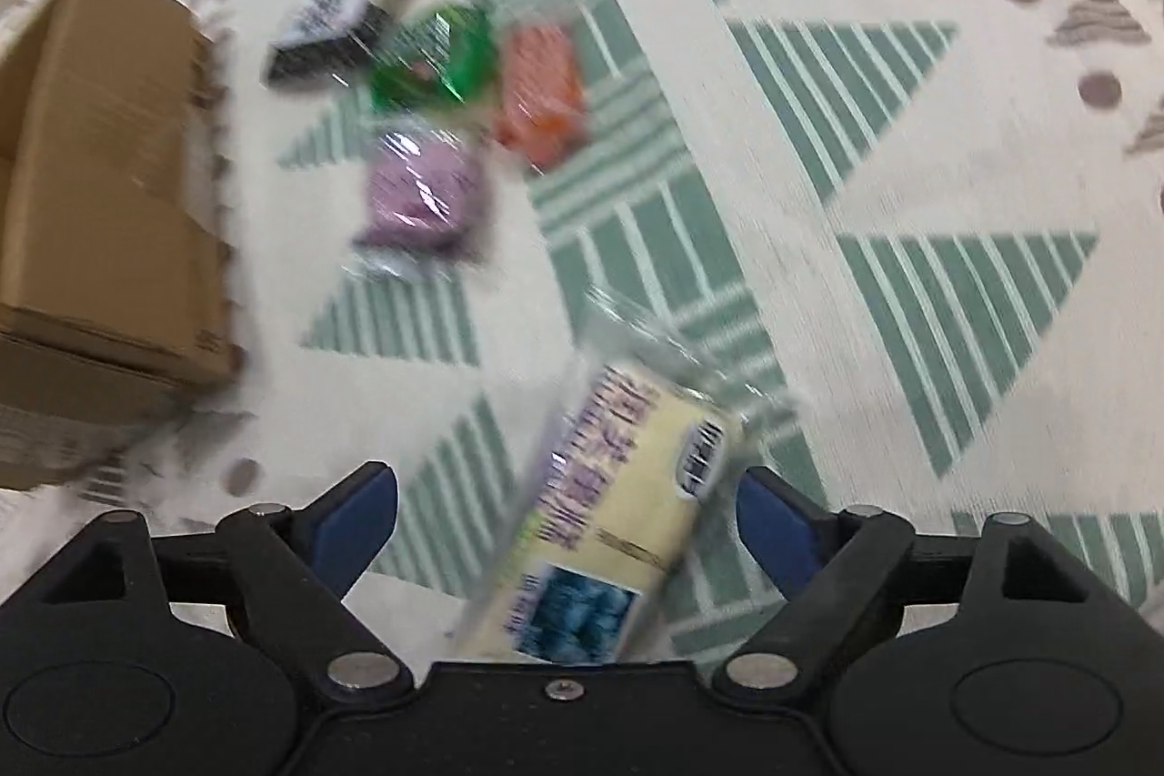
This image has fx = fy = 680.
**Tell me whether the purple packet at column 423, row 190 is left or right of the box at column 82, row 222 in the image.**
Right.

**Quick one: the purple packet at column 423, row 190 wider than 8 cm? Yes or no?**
No.

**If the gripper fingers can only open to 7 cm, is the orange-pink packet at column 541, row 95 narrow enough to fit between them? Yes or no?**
Yes.

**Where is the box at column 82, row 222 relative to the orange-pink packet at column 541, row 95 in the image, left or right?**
Left.

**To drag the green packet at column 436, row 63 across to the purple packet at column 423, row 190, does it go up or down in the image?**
Down.

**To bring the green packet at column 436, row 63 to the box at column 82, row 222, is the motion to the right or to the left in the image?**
Left.

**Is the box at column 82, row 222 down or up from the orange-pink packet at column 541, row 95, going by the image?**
Down.

